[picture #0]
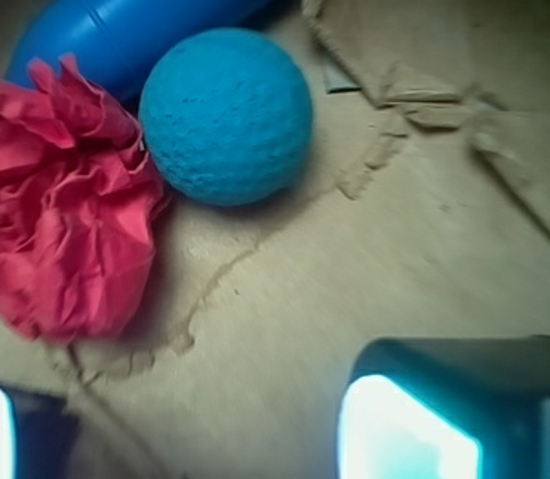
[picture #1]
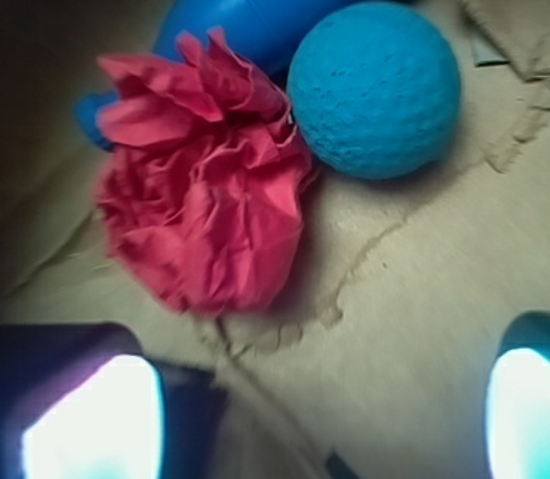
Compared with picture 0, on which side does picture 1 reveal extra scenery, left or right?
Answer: left
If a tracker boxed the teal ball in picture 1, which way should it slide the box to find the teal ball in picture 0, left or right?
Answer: left
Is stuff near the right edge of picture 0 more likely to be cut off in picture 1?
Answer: yes
